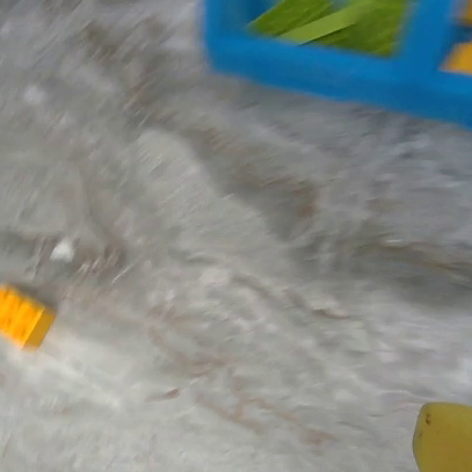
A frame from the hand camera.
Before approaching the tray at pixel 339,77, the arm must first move 10.3 cm to the right and 5.2 cm up.
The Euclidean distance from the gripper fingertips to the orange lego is 28.6 cm.
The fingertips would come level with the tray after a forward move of 26.3 cm.
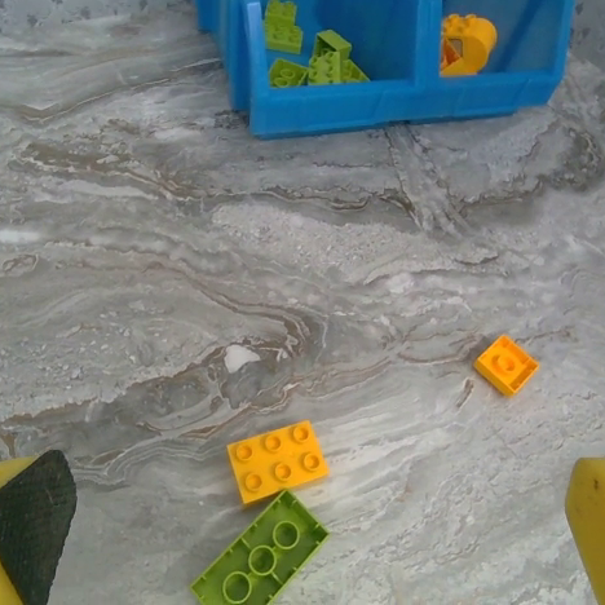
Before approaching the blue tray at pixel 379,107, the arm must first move 5.6 cm to the right and 3.0 cm up.
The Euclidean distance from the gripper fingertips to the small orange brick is 28.0 cm.
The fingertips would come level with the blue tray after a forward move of 39.1 cm.
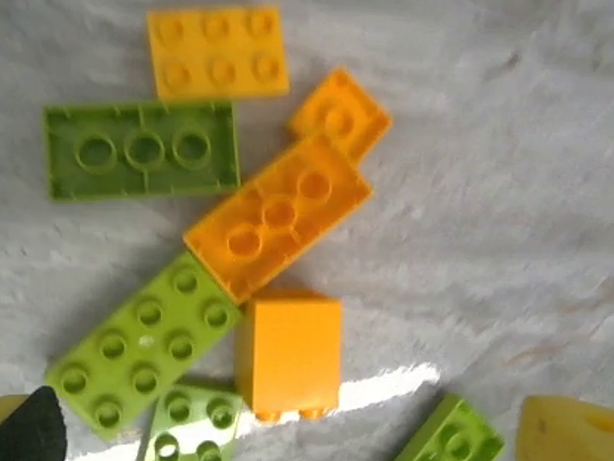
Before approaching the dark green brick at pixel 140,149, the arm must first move 4.9 cm to the left and 0.4 cm up.
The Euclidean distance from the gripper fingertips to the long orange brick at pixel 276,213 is 12.2 cm.
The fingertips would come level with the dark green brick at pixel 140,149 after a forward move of 11.8 cm.
